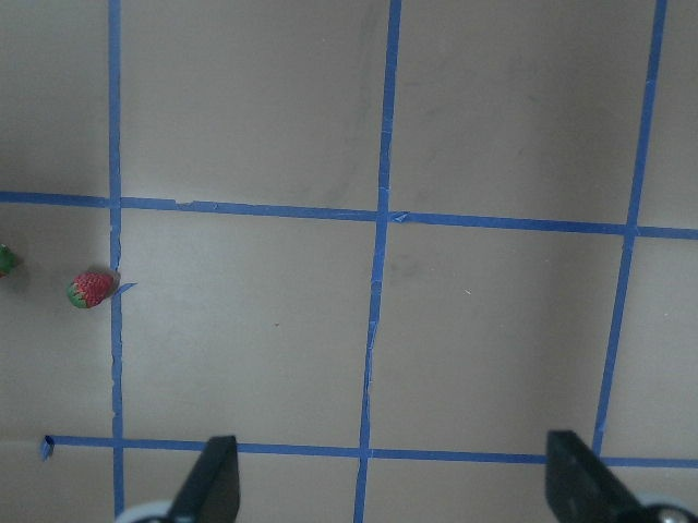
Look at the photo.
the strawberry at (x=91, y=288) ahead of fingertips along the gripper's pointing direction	28.7 centimetres
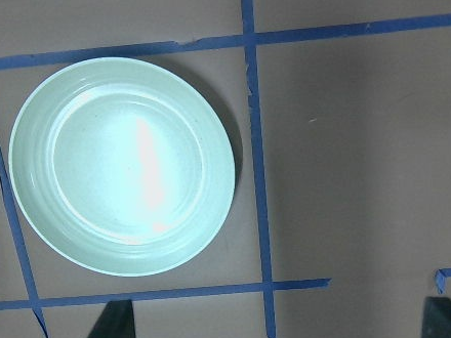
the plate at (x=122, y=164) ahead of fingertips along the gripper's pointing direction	28.1 centimetres
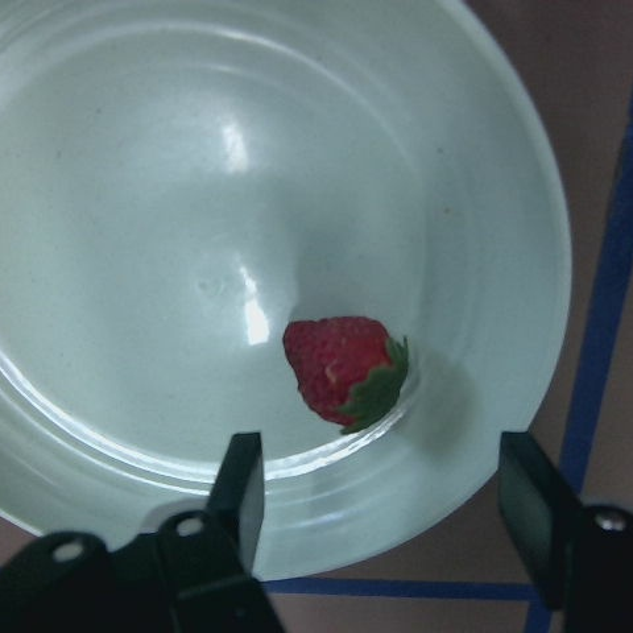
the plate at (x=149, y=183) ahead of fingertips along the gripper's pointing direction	1.9 centimetres
